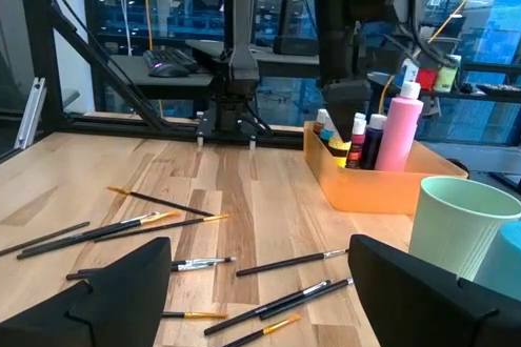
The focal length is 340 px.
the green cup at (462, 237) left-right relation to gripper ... right
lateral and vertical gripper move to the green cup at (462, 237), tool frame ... right 0.18 m, down 0.08 m
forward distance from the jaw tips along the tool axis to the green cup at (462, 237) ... 0.16 m
